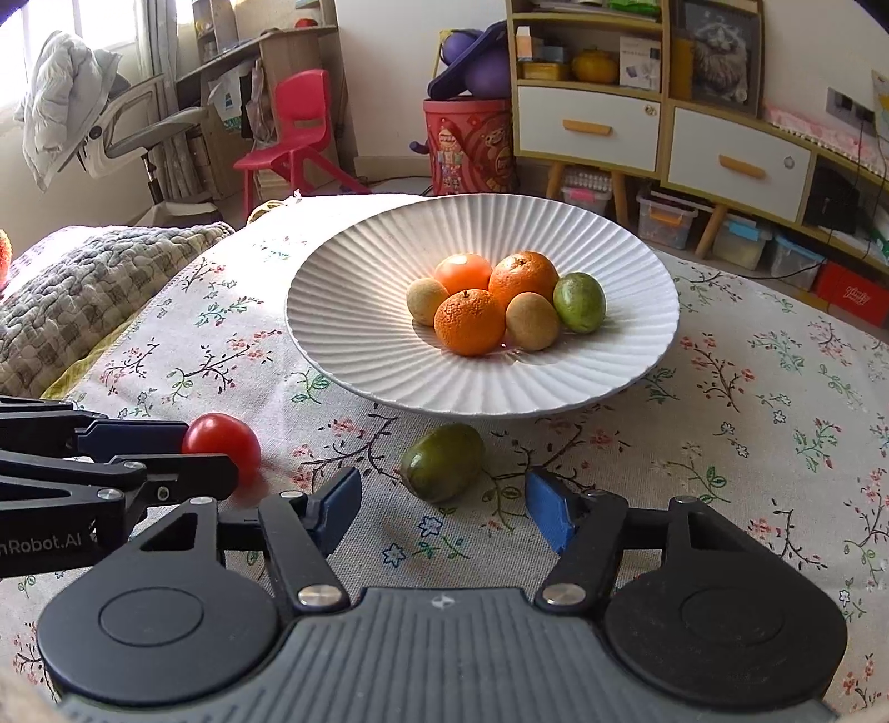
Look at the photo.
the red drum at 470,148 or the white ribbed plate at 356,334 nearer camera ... The white ribbed plate.
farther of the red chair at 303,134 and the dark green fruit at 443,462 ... The red chair.
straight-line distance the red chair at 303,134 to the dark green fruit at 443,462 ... 141.7 cm.
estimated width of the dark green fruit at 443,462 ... 3.4 cm.
